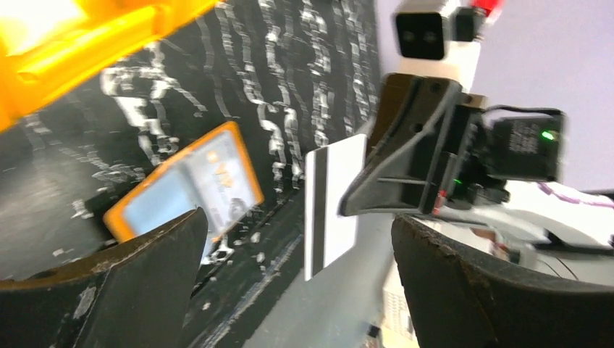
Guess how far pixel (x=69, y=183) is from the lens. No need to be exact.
About 22 centimeters

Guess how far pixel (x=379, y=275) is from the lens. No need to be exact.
About 82 centimeters

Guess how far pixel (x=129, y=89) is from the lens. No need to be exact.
About 24 centimeters

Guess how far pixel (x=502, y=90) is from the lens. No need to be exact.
About 60 centimeters

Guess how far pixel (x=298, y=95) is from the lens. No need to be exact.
About 43 centimeters

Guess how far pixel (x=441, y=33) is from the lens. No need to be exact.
About 23 centimeters

